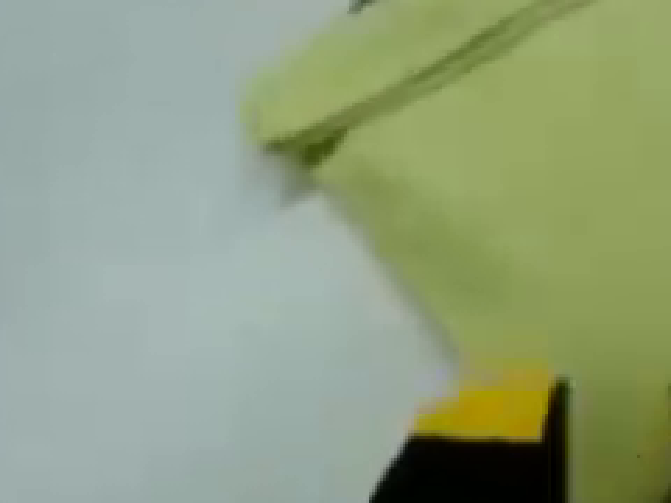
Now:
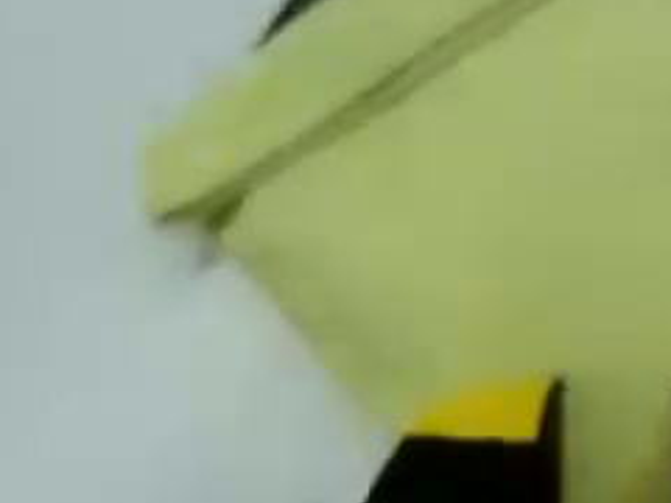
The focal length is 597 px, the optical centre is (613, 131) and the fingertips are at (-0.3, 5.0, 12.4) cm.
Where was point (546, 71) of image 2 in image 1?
[604, 49]
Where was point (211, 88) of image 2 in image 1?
[310, 41]
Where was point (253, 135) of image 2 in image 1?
[347, 85]
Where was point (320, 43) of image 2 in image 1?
[409, 11]
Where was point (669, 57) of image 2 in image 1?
out of view
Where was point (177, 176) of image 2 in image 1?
[282, 114]
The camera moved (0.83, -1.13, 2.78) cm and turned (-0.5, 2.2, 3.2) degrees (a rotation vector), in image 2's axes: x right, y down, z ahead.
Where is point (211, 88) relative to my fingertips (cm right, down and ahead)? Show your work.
In image 1: (310, 41)
Lens distortion: too large to triangulate
Estimated depth ≈ 14.1 cm
Right of the camera ≈ -11.4 cm
Down from the camera ≈ -1.2 cm
Offset = (right, down, depth) - fingertips = (-11.4, -1.2, 14.1) - (-0.3, 5.0, 12.4) = (-11.1, -6.2, 1.7) cm
Would the fingertips close on that exact spot? no
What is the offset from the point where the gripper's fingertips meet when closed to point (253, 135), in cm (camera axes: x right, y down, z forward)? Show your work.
In image 1: (347, 85)
Lens distortion: too large to triangulate
Estimated depth ≈ 13.9 cm
Right of the camera ≈ -9.7 cm
Down from the camera ≈ 0.1 cm
Offset = (right, down, depth) - fingertips = (-9.7, 0.1, 13.9) - (-0.3, 5.0, 12.4) = (-9.4, -4.9, 1.5) cm
Would the fingertips close on that exact spot? no
